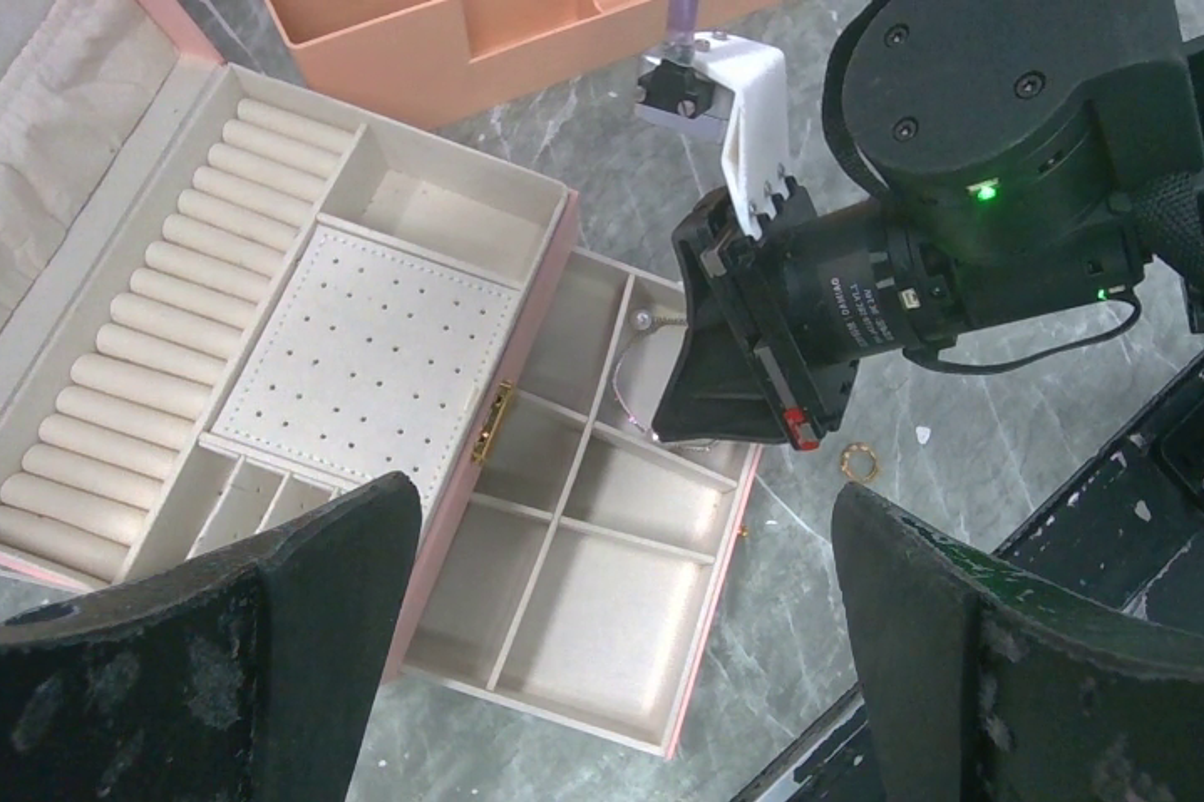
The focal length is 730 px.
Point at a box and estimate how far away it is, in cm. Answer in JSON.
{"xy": [317, 317], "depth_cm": 30.7}
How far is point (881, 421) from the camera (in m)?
0.41
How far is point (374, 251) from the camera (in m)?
0.32
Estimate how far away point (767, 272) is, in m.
0.25
